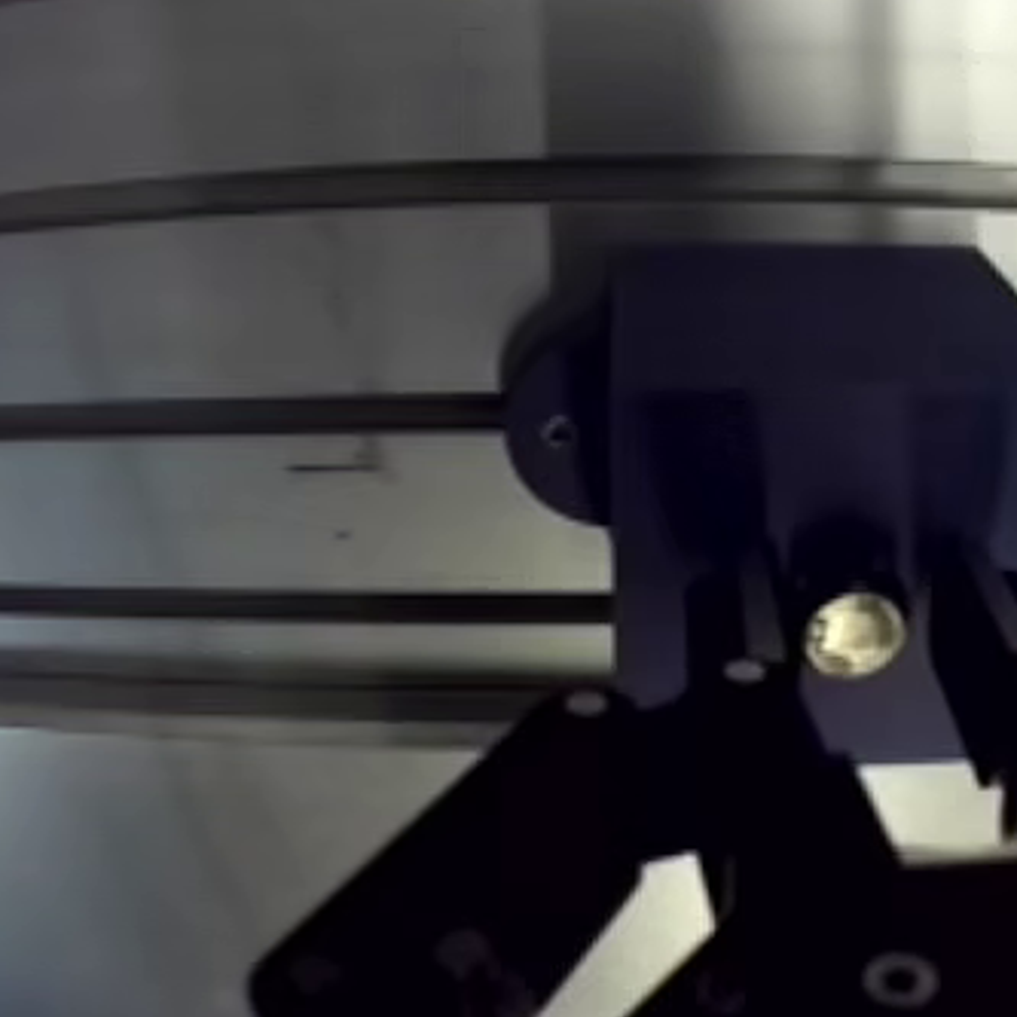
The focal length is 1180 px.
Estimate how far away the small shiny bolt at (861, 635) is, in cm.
19.3
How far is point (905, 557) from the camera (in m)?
0.181
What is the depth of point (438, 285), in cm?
23.2
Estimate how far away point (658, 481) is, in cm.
17.5
